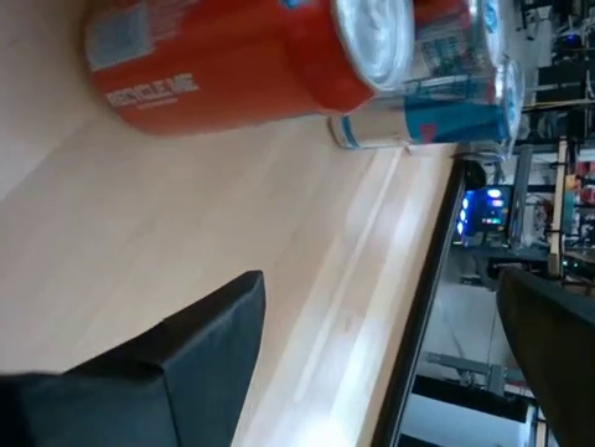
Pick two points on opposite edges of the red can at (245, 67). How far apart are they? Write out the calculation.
True size ~ 12.8 cm
Edge pixels: (89, 67), (409, 67)
Size in pixels = 409 - 89 = 320 px
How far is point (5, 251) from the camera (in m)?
0.147
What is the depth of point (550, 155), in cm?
357.5
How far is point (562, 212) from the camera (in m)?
3.089
